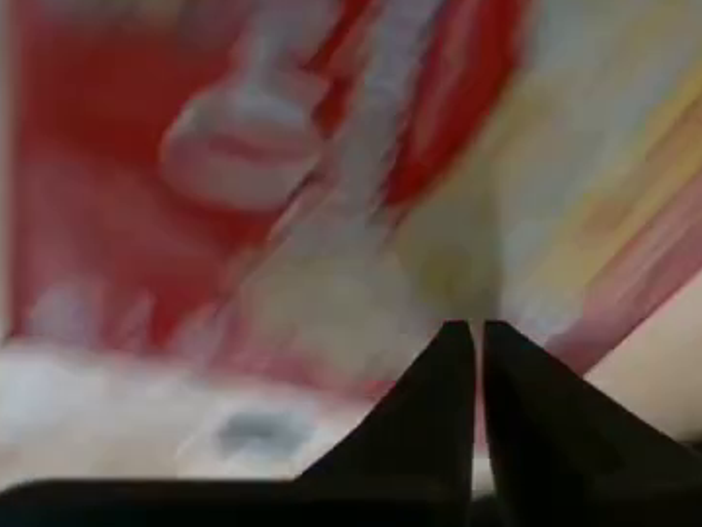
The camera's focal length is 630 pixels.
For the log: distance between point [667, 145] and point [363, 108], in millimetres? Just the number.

47

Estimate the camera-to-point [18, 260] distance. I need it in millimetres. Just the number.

105

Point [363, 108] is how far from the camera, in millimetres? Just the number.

87

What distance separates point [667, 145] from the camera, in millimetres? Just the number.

91

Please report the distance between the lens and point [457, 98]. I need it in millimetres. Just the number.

86

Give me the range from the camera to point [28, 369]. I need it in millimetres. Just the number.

125

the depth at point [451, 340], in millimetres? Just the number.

95

